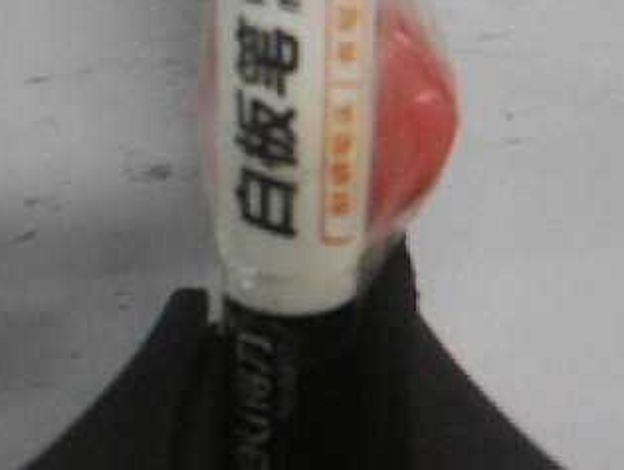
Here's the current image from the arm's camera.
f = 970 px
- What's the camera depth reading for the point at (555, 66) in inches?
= 5.7
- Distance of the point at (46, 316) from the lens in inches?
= 6.9
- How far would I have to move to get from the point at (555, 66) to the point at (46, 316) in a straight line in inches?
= 3.9
